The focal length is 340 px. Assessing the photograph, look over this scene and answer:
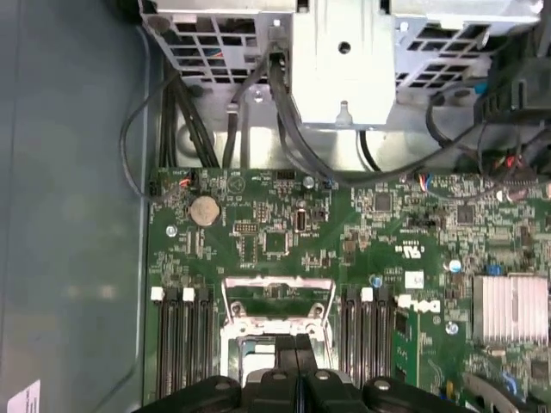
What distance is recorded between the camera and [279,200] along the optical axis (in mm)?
238

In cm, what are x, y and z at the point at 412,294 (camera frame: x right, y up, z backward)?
(9.6, -5.8, -23.5)

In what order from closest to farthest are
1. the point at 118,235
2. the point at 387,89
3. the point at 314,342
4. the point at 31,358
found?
the point at 31,358, the point at 387,89, the point at 118,235, the point at 314,342

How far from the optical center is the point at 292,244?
23.6 cm

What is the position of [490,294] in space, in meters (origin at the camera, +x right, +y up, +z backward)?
(0.144, -0.056, -0.225)

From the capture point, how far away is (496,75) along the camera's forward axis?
0.602 feet

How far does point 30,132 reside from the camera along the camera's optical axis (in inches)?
4.51

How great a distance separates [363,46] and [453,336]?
0.198 metres

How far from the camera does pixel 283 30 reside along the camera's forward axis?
0.175 m

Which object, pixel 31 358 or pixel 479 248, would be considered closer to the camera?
pixel 31 358

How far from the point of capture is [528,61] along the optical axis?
0.537 feet

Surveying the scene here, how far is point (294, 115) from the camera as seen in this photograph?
0.165 meters

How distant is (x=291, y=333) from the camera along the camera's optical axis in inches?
8.75

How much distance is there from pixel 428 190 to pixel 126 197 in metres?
0.190

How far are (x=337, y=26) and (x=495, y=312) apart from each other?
8.09 inches

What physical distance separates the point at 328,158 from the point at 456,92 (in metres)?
0.108

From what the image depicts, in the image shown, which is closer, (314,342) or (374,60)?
(374,60)
